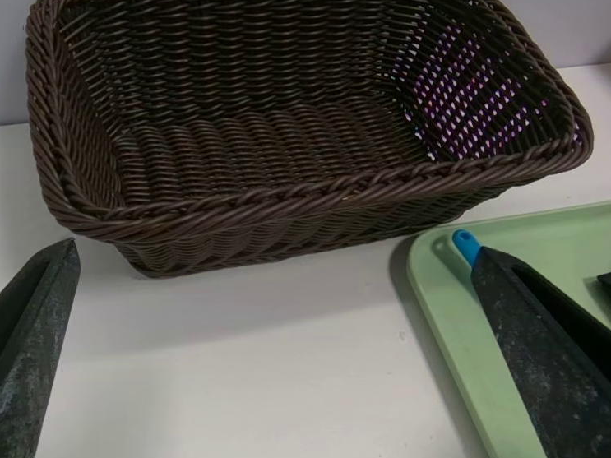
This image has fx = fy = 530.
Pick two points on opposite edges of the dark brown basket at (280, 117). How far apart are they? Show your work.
Real size ≈ 29.7 cm
Edges: (34, 144), (550, 65)
Apparent size = √((550 - 34)² + (144 - 65)²) = 522 px
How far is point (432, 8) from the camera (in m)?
0.375
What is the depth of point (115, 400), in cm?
29.7
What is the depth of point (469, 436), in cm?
29.2
